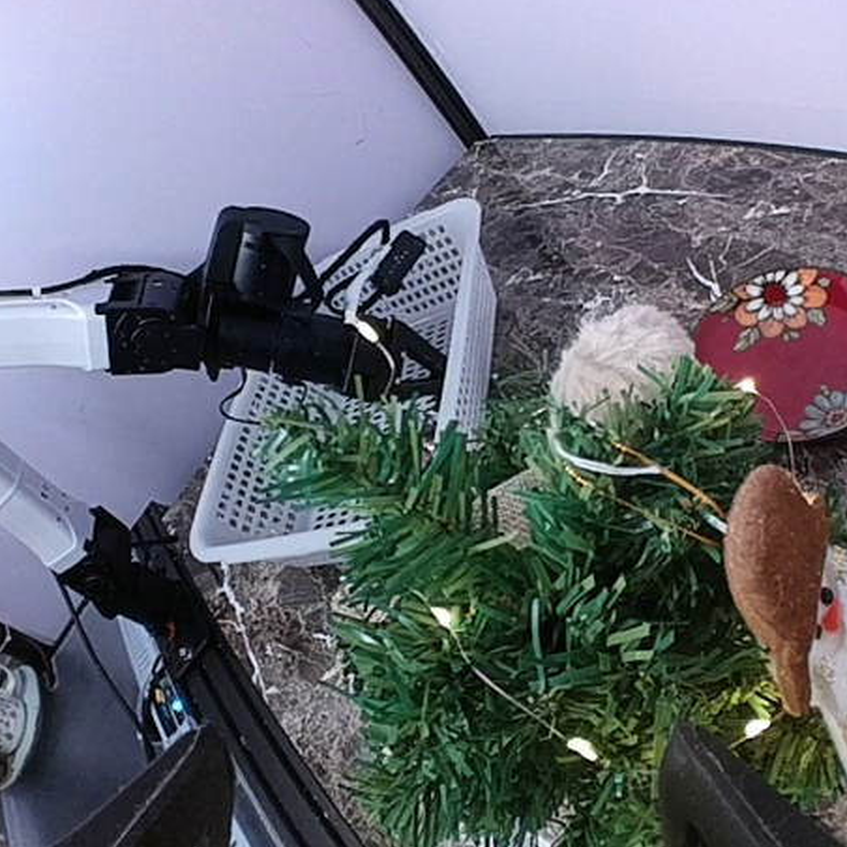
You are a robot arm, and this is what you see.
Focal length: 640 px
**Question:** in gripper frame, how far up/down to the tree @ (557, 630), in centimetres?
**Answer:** Go 2.5 centimetres down.

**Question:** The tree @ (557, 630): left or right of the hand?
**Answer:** The tree @ (557, 630)? right.

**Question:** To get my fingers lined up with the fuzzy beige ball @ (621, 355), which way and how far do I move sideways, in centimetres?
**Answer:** 5.5 centimetres to the right or so.

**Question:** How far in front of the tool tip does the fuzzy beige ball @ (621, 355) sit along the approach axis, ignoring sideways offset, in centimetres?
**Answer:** 12.7 centimetres ahead.

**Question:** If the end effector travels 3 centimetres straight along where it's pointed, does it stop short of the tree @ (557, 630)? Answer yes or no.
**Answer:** yes

